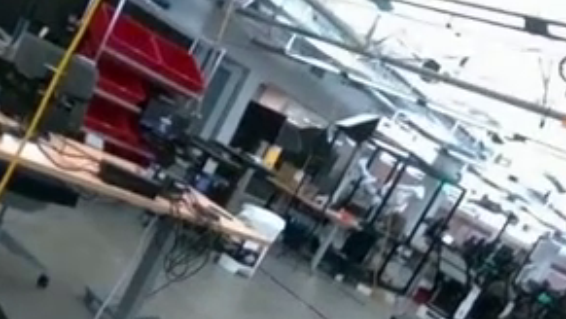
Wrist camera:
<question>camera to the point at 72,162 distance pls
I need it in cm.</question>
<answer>236.4 cm</answer>
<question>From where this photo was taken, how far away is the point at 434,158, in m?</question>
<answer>5.676 m</answer>
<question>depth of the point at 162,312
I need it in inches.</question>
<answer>136.5 in</answer>
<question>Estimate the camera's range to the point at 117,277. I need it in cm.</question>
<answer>366.4 cm</answer>
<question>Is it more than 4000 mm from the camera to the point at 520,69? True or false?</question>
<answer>true</answer>
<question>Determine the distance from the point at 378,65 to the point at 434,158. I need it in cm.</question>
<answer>96.8 cm</answer>
